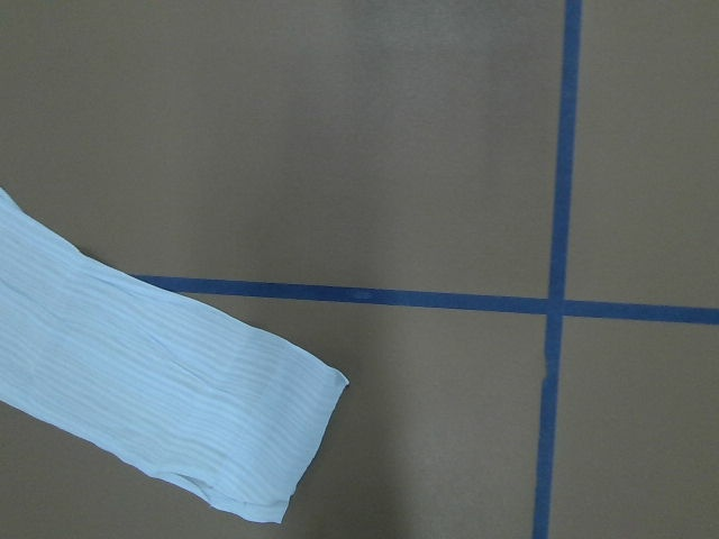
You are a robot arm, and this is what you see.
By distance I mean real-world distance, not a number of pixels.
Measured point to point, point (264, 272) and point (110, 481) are 18.4 cm apart.
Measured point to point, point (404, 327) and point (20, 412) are 27.6 cm apart.
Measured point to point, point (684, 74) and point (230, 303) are 31.6 cm apart.
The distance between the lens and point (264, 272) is 34.2 cm.
